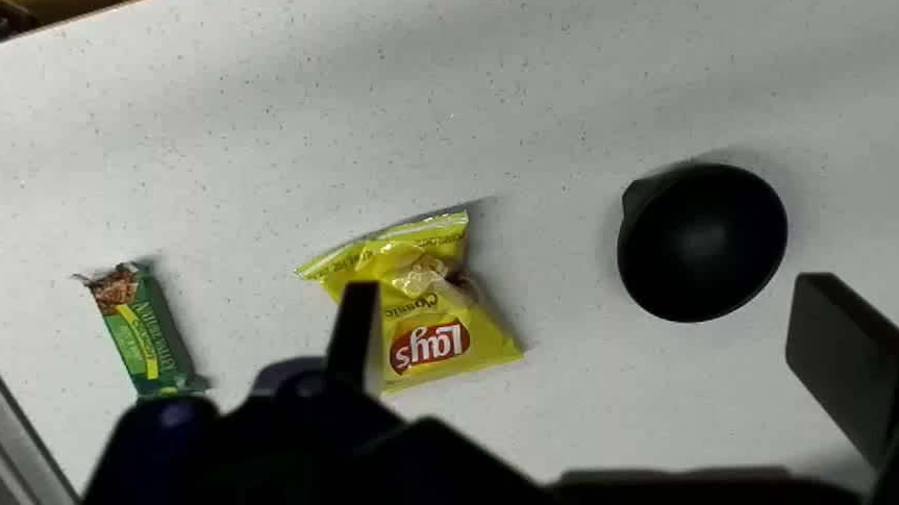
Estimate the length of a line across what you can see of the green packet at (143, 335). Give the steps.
Physical size ≈ 4.3 cm
Endpoints: (117, 348), (172, 322)
Size in pixels = sqrt((172 - 117)^2 + (348 - 322)^2) = 61 px
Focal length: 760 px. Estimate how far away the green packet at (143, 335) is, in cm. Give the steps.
Distance from the camera = focal length * physical size / size in pixels = 760 * 4.3 / 61 = 53.6 cm
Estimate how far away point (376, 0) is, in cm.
50.3
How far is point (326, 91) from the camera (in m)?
0.524
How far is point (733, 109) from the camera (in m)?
0.563
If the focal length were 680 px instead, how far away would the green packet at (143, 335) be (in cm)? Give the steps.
Distance from the camera = focal length * physical size / size in pixels = 680 * 4.3 / 61 = 47.9 cm
